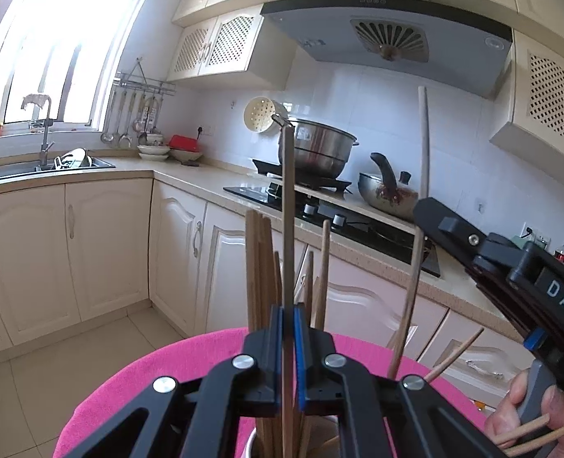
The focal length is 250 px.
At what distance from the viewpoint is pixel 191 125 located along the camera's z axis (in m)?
1.600

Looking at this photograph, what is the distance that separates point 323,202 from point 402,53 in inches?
27.44

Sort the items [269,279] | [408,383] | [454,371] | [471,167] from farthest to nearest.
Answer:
[471,167], [454,371], [269,279], [408,383]

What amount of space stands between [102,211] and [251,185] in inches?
25.80

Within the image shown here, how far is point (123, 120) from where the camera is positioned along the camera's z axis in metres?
1.194

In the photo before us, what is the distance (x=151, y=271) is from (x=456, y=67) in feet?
5.284

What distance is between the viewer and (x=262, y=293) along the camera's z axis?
121mm

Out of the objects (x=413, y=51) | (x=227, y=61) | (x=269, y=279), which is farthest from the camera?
(x=227, y=61)

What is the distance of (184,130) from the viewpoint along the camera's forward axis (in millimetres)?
1576

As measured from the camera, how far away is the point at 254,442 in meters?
0.109

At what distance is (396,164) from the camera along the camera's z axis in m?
0.980

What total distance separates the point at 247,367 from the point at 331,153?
82.8 cm

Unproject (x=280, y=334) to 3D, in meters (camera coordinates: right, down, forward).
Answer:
(0.000, 0.040, 0.091)

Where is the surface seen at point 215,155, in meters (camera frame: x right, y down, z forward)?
(-0.427, -0.479, 1.548)

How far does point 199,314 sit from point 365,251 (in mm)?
725

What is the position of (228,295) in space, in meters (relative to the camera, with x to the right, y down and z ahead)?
(-0.187, 0.233, 0.849)

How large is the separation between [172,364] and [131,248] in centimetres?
95.3

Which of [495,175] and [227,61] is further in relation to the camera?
[227,61]

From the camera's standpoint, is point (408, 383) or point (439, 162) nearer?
point (408, 383)

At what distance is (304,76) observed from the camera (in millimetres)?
1149

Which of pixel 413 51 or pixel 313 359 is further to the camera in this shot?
pixel 413 51

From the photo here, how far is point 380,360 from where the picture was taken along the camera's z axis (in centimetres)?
34.1

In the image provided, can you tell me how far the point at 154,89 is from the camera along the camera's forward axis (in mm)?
1269
